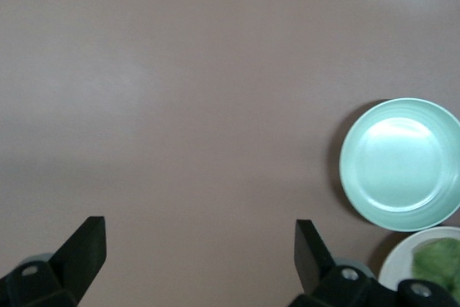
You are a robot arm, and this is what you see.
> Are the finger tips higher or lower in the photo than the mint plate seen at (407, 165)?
In the photo, the finger tips appear lower than the mint plate seen at (407, 165).
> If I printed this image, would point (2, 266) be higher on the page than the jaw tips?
No.
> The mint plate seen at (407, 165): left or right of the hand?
Measured against the claw, the mint plate seen at (407, 165) lies right.
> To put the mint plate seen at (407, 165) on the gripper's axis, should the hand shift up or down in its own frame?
For pointing at the mint plate seen at (407, 165), the required vertical shift in the gripper frame is down.
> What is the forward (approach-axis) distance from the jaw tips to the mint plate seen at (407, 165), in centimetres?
The gripper's remaining advance to be level with the mint plate seen at (407, 165) is 32.5 centimetres.
